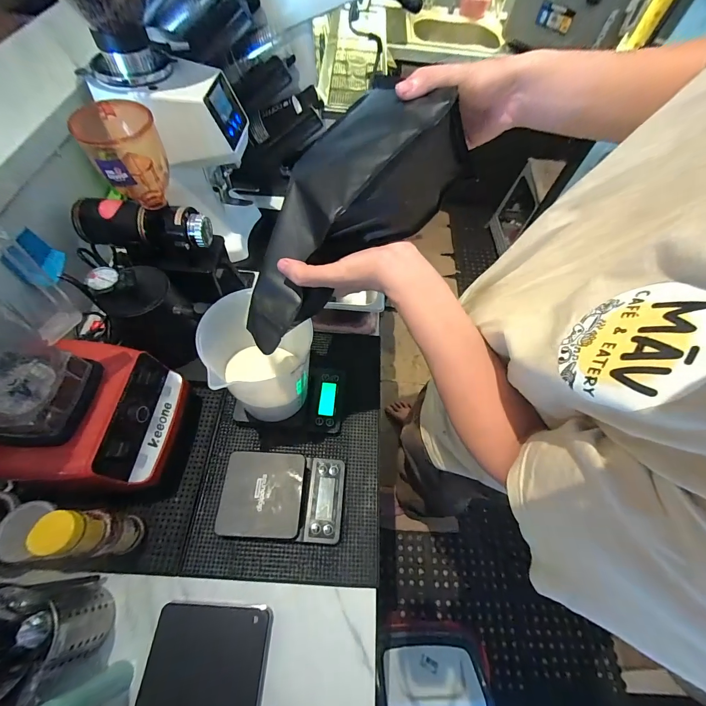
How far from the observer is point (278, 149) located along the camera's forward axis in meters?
0.837

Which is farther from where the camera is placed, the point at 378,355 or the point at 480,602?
the point at 480,602

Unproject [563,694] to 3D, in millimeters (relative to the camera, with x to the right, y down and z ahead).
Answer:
(641, 1043, 1020)

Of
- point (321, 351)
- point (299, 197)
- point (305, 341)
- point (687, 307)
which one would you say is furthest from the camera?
point (321, 351)

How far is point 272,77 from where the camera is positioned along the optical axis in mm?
719

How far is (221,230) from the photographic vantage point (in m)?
0.761

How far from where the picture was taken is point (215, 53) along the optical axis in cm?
66.9

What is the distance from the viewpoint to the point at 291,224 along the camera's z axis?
35.4 centimetres

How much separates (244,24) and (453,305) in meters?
0.713

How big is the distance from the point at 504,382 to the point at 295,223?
276 mm

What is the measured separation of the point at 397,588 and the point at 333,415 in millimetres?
888

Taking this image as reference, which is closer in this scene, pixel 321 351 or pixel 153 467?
pixel 153 467

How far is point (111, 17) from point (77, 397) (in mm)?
531

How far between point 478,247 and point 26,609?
2220 millimetres

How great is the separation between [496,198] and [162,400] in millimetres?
1931

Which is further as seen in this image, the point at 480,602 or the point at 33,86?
the point at 480,602

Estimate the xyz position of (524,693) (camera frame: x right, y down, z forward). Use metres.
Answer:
(0.522, 1.034, 1.015)

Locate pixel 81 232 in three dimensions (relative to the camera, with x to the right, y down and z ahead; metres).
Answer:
(-0.468, -0.208, 0.577)

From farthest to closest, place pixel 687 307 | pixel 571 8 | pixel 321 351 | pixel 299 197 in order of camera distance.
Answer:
pixel 571 8 > pixel 321 351 > pixel 299 197 > pixel 687 307

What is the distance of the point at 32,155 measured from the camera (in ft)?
1.665

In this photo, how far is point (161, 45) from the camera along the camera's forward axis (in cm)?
54.4

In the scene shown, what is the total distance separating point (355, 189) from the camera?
1.014ft

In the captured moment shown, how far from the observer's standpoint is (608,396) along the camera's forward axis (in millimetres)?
191
